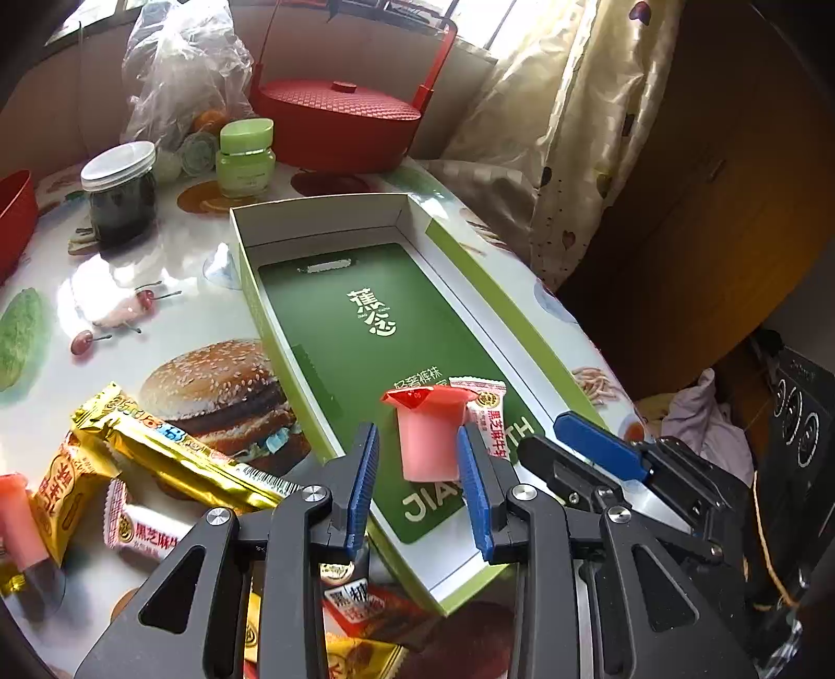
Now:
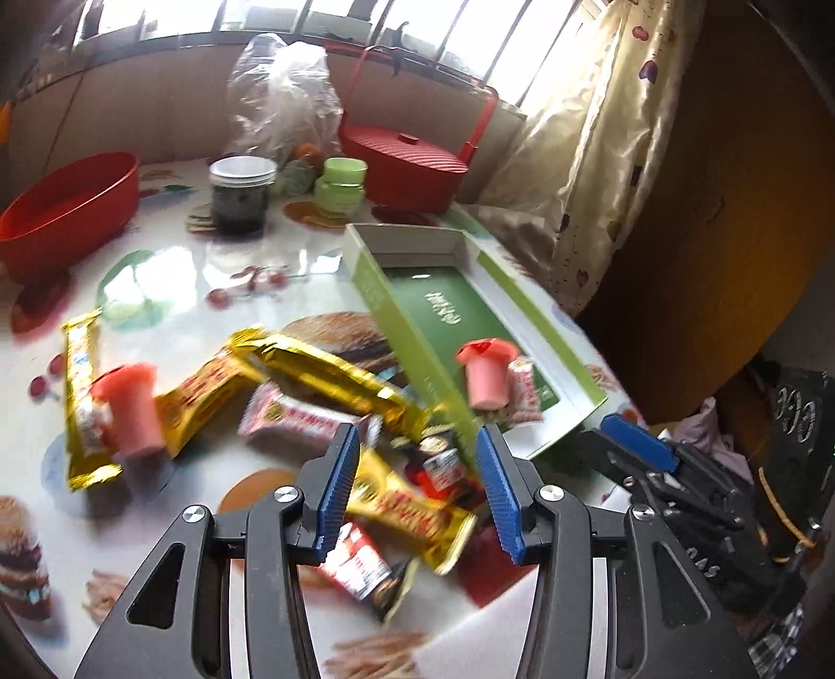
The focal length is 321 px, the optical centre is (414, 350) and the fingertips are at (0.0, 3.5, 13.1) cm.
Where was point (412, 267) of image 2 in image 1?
[334, 253]
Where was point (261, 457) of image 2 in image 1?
[132, 570]
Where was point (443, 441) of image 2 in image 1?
[347, 570]
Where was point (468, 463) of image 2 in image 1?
[394, 575]
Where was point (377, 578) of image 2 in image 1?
out of view
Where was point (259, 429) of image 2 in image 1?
[118, 545]
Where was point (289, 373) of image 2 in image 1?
[140, 463]
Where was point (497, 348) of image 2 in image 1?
[442, 396]
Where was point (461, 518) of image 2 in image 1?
[386, 650]
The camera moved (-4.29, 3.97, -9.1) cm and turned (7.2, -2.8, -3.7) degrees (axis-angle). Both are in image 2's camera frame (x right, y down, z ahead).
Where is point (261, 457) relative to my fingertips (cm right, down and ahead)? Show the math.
In image 1: (132, 570)
Lens distortion: too large to triangulate
Depth by eye ≈ 15.8 cm
Right of the camera ≈ -8.6 cm
Down from the camera ≈ 6.0 cm
Offset = (right, down, depth) − fingertips = (-8.6, 6.0, 15.8) − (0.0, 3.5, 13.1) = (-8.6, 2.5, 2.7) cm
If I closed now, would that point be between the fingertips? no
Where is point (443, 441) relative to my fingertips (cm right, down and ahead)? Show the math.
In image 1: (347, 570)
Lens distortion: too large to triangulate
Depth by eye ≈ 18.6 cm
Right of the camera = (x − centre x) × depth / focal length = (443 − 414) × 18.6 / 321 = 1.7 cm
Down from the camera = (y − centre y) × depth / focal length = (441 − 350) × 18.6 / 321 = 5.3 cm
Offset = (right, down, depth) − fingertips = (1.7, 5.3, 18.6) − (0.0, 3.5, 13.1) = (1.7, 1.8, 5.5) cm
If I closed now, would that point be between the fingertips? no
